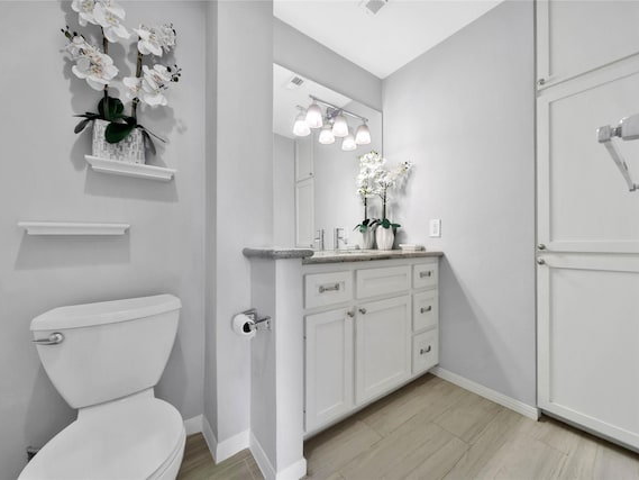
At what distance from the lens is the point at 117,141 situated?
1220 millimetres

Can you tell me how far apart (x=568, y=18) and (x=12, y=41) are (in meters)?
2.49

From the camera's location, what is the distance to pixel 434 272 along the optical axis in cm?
191

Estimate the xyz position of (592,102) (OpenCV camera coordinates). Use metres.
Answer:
(1.33, -0.67, 1.27)

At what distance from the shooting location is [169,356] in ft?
4.24

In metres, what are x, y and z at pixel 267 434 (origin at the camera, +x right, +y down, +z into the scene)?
(-0.22, 0.85, 1.21)

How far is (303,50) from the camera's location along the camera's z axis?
6.28 ft

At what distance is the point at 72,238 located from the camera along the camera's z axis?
122 centimetres

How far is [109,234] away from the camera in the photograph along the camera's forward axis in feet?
4.20

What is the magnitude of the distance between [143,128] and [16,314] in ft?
2.93

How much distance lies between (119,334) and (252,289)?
1.75 ft

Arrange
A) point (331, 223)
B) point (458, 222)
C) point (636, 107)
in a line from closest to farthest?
point (636, 107) < point (458, 222) < point (331, 223)

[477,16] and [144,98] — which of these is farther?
[477,16]

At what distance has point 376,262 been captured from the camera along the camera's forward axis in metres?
1.56

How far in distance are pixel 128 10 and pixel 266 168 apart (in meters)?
0.92

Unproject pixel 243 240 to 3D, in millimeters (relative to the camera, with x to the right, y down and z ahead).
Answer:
(-378, 0, 1410)

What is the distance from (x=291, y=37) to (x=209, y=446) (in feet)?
7.98

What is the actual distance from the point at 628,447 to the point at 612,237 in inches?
38.9

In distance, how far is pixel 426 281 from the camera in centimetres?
185

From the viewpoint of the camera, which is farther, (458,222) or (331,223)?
(331,223)

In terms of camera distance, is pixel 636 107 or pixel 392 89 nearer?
pixel 636 107

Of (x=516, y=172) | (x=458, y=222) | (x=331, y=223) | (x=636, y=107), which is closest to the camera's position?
(x=636, y=107)

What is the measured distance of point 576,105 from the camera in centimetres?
132
